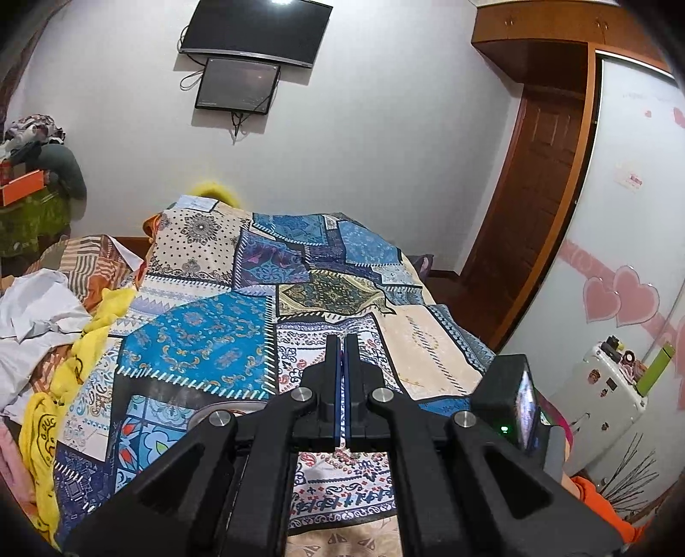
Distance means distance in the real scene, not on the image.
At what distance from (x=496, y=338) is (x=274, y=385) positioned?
1.361 metres

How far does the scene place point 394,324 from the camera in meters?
0.470

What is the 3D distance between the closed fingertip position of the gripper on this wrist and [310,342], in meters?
0.276

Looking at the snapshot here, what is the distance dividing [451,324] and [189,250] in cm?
61.4

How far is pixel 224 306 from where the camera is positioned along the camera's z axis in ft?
1.417

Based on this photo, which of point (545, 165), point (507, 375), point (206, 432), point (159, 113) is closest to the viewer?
point (206, 432)

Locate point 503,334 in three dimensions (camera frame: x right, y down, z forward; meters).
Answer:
(0.871, 0.316, 1.221)

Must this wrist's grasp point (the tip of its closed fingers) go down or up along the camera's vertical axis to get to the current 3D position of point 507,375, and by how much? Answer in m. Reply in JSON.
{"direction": "down", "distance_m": 0.032}

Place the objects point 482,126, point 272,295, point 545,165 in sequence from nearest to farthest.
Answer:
point 272,295, point 545,165, point 482,126

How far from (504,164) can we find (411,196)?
3.219 ft

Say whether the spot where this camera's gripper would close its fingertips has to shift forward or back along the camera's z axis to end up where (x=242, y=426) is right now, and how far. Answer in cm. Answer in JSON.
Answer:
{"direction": "back", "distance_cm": 6.4}

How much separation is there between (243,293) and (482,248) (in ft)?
6.860

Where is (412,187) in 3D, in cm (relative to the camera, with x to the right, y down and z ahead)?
(48.9, -62.7, 173.2)

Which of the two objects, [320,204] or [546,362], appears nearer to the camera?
[546,362]

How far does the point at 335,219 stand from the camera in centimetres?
94.3

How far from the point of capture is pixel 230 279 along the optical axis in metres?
0.575

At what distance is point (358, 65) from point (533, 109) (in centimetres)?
151.1

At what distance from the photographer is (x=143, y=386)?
22.7cm

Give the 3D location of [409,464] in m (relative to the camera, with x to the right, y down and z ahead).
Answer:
(0.016, 0.045, 0.050)

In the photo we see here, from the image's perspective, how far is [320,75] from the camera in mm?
1141

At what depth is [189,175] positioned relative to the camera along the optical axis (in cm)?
119.1

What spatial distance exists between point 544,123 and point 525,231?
36.23 inches

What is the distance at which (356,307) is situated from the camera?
50.6 cm

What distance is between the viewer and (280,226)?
0.824 meters

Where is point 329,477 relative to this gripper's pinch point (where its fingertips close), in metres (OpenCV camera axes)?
(-0.012, 0.147, 0.057)

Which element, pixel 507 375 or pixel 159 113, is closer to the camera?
pixel 507 375

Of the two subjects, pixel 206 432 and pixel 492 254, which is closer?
pixel 206 432
